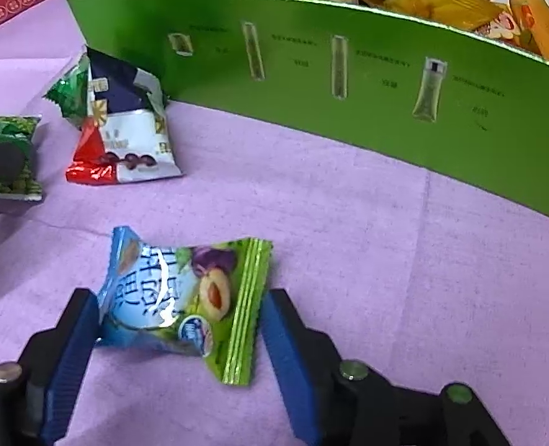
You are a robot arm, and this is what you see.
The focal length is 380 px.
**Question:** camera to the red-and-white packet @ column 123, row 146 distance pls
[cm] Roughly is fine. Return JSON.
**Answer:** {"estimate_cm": 15}

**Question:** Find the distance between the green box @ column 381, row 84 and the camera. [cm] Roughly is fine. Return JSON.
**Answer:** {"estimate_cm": 14}

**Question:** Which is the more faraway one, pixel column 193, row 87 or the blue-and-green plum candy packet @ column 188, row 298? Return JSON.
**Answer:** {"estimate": "pixel column 193, row 87"}

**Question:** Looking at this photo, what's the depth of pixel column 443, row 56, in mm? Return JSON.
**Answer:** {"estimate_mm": 113}

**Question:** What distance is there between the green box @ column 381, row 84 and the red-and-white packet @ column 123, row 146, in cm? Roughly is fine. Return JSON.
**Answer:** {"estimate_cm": 11}

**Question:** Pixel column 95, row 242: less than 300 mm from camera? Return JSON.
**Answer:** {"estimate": true}

